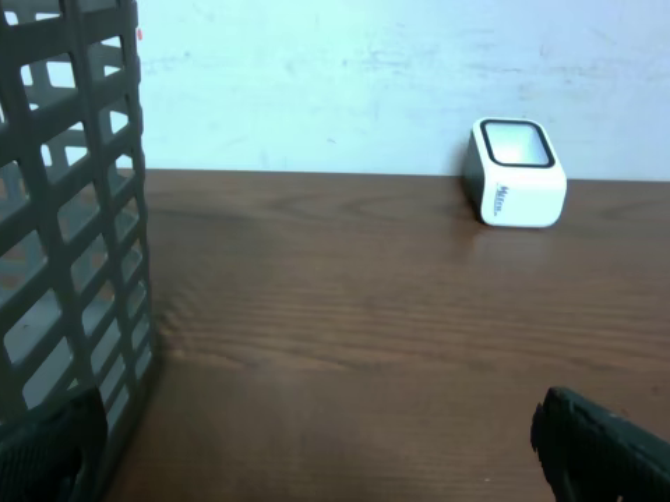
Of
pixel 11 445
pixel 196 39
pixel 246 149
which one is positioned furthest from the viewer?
pixel 246 149

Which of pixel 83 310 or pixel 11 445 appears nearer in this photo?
pixel 11 445

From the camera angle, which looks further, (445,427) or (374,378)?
(374,378)

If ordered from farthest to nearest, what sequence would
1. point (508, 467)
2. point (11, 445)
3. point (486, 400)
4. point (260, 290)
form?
point (260, 290), point (486, 400), point (508, 467), point (11, 445)

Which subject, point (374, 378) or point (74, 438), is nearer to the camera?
point (74, 438)

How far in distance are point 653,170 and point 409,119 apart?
13.25 inches

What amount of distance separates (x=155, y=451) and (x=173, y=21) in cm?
45.2

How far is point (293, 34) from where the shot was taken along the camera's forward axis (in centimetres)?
51.4

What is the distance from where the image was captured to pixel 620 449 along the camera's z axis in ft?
0.23

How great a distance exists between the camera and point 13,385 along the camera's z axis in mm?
138

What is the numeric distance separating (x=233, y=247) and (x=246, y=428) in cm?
20.0

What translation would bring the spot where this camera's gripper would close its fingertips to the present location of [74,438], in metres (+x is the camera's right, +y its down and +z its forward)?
(-0.046, 0.003, -0.009)

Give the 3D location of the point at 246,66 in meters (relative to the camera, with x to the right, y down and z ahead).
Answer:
(-0.105, -0.217, 0.528)

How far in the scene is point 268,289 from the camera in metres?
0.38

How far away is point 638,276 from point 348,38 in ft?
1.28

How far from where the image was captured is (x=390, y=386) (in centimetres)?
30.4

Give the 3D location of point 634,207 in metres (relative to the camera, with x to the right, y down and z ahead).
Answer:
(0.355, -0.052, 0.548)

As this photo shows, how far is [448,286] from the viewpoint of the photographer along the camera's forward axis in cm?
40.0

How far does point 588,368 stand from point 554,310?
62mm

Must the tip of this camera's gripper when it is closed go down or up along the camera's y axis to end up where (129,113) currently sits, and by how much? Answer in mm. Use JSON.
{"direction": "up", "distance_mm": 95}

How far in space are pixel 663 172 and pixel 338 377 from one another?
562 millimetres

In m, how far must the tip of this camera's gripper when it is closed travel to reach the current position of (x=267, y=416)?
0.20

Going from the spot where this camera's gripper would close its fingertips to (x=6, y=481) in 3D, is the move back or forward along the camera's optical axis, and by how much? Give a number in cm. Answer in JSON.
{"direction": "back", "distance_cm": 2.8}

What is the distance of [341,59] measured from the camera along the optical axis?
53.1 centimetres

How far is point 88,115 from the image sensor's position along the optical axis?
164mm

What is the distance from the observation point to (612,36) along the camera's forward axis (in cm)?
52.5

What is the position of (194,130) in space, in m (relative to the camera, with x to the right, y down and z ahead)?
(-0.177, -0.152, 0.564)
